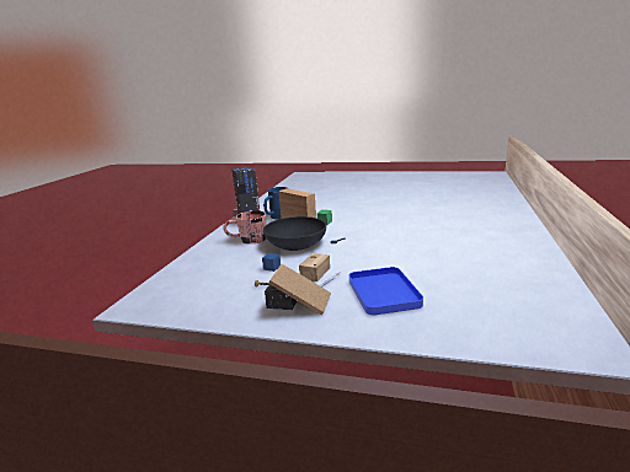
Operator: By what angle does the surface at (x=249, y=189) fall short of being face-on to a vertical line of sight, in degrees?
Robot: Around 90°
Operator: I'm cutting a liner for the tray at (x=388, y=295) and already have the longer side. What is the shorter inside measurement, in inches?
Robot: Around 4 inches
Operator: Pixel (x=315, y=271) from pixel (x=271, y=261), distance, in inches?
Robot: Around 5 inches
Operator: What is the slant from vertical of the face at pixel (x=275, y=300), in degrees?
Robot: Around 0°
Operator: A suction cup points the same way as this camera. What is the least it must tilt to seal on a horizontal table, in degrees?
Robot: Around 69°
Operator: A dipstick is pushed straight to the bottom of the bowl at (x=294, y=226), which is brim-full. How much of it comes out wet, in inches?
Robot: Around 2 inches
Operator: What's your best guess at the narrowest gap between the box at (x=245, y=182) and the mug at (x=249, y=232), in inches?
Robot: Around 3 inches
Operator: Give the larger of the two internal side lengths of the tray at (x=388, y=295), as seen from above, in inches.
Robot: Around 6 inches
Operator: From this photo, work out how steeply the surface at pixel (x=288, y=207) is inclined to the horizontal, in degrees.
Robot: Around 90°
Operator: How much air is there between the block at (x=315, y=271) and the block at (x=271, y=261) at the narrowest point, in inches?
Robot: Around 3 inches
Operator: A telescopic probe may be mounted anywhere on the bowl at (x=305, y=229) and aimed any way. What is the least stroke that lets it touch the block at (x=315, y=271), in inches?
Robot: Around 3 inches
